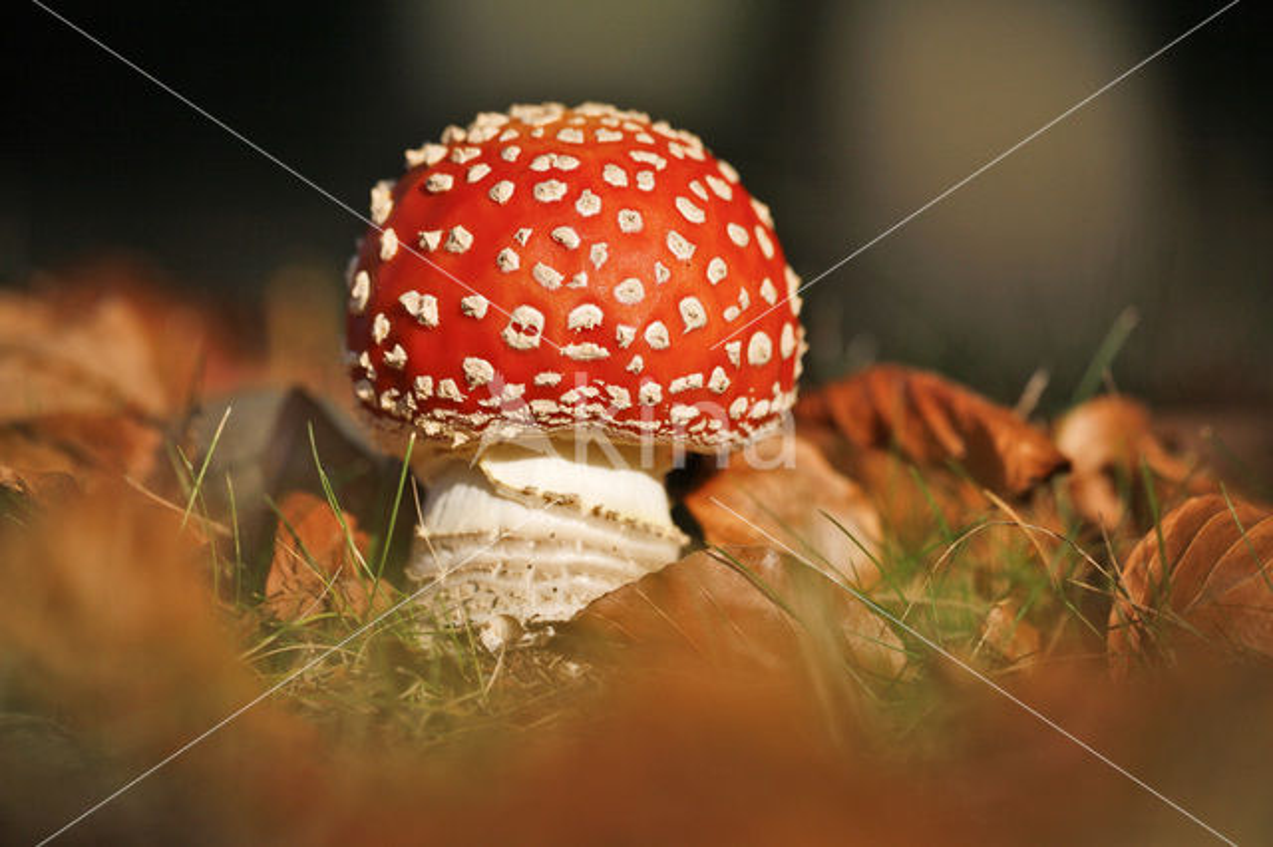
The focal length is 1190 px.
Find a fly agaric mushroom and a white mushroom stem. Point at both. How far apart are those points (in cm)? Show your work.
Fly agaric mushroom: pixel (563, 346), depth ≈ 17.3 cm
White mushroom stem: pixel (540, 531), depth ≈ 19.1 cm
Offset across the image ≈ 2.9 cm
Depth offset = 19.1 − 17.3 = 1.8 cm
Total distance = √(offset across the image² + depth offset²) = √(2.9² + 1.8²) = 3.4 cm
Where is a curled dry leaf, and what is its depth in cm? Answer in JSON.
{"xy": [736, 615], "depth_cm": 16.1}
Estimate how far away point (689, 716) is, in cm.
13.0
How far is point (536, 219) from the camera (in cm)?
17.5
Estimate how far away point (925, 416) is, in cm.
23.8
